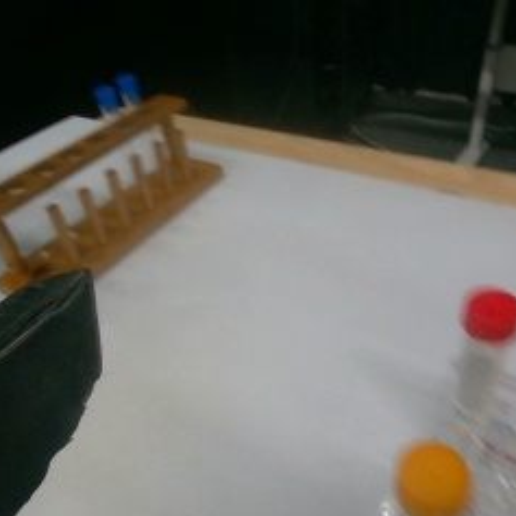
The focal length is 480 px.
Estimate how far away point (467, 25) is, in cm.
194.1
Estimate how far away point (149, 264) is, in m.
0.415
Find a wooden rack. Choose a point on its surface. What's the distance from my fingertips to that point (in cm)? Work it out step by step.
Where the fingertips would meet: at (317, 288), depth: about 11.2 cm
Wooden rack: at (90, 244), depth: about 41.6 cm
Ahead = object depth - fingertip depth = 41.6 - 11.2 = 30.4 cm
Right of the fingertips: about -17.6 cm
Down from the fingertips: about -2.1 cm
Straight-line distance = sqrt(ahead^2 + right^2 + down^2) = sqrt(30.4^2 + (-17.6)^2 + (-2.1)^2) = 35.2 cm
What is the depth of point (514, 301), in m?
0.175
